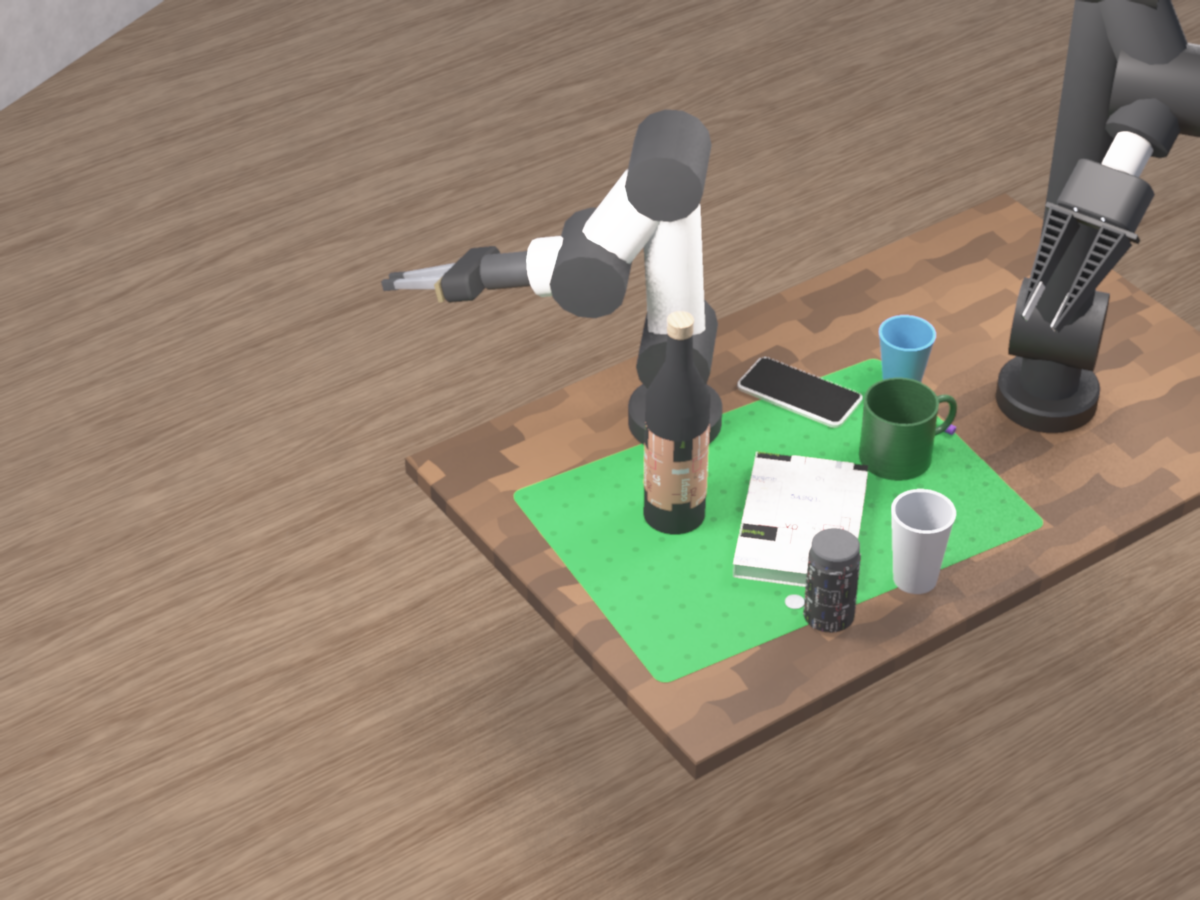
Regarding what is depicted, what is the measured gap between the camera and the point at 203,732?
11.731 ft

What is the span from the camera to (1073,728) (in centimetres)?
358.7

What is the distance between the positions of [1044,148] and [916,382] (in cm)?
188.9

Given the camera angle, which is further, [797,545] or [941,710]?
[941,710]

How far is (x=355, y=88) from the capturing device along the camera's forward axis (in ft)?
16.00

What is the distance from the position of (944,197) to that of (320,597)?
1.54 metres

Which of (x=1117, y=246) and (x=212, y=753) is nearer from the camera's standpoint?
(x=1117, y=246)

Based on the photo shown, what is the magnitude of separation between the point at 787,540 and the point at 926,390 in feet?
0.91

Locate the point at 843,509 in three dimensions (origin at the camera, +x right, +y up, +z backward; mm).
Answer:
(293, -72, -2897)

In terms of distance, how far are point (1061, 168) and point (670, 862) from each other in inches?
46.33

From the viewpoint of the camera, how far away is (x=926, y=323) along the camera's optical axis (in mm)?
3079

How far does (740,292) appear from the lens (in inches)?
172.31

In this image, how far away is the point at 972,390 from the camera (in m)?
3.10

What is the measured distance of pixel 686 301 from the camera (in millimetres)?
2876

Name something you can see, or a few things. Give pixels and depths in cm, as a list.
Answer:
- book [794,513]: 289.1 cm
- bottle [676,437]: 279.1 cm

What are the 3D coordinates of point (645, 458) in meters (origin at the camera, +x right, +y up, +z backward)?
(0.054, -0.010, -2.850)

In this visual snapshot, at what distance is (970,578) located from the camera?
2.84 meters

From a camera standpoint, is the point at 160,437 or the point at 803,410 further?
the point at 160,437
